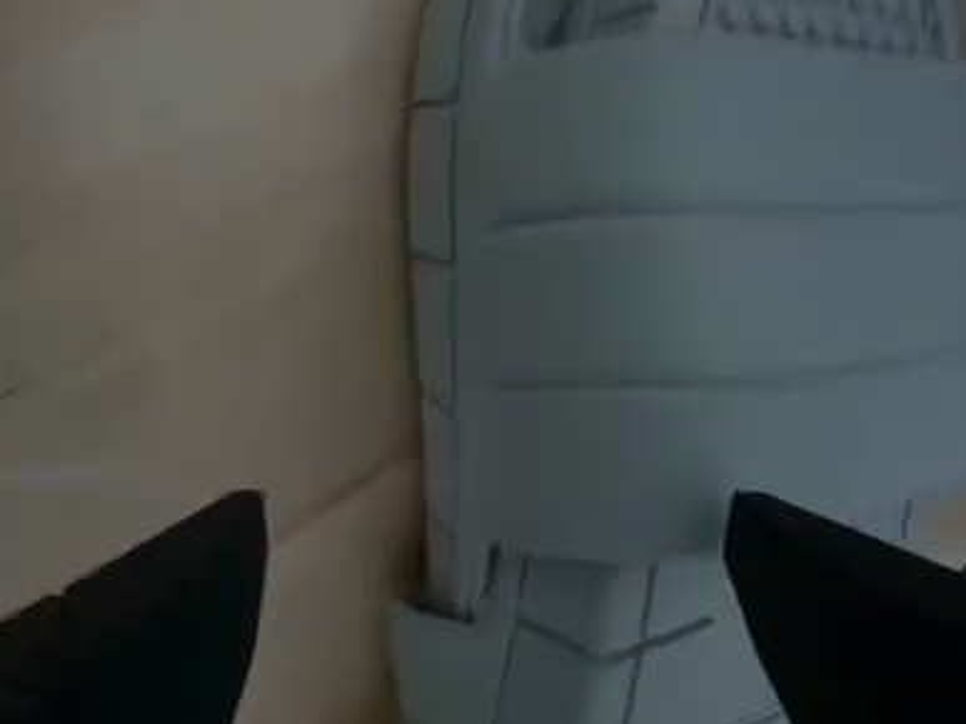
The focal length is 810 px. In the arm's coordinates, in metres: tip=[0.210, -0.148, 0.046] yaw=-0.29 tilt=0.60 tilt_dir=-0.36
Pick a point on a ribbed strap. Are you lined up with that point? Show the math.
Ribbed strap: at (717, 315)
Spot straight below the gripper: (298, 396)
Error right in the image ≈ 0.042 m
Error up in the image ≈ 0.024 m
Image right, in the arm's axes = (cos(yaw), sin(yaw)) = (cos(-0.29), sin(-0.29)) = (0.958, -0.286)
Image up, in the arm's axes = (-sin(yaw), cos(yaw)) = (0.286, 0.958)
Move = error right * image right + error up * image up = 0.042 * (0.958, -0.286) + 0.024 * (0.286, 0.958) = (0.047, 0.011) m
New position = tip + move = (0.210, -0.148) + (0.047, 0.011) = (0.257, -0.137) m
Length of the move = sqrt(0.047^2 + 0.011^2) = 0.048 m
Lined up (within 0.02 m)? 0.048 >= 0.02, so no
